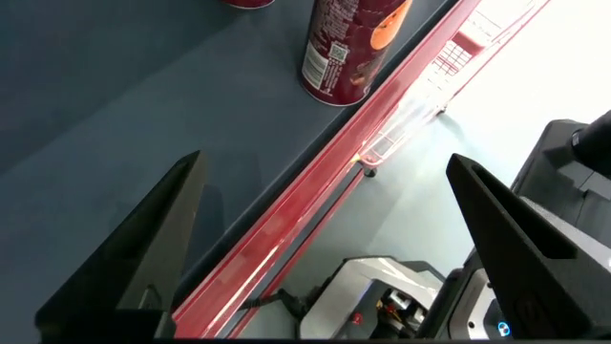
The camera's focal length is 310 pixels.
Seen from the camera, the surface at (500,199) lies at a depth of 0.101 meters.
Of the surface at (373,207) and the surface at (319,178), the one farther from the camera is the surface at (373,207).
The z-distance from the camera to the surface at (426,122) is 1.503 meters.
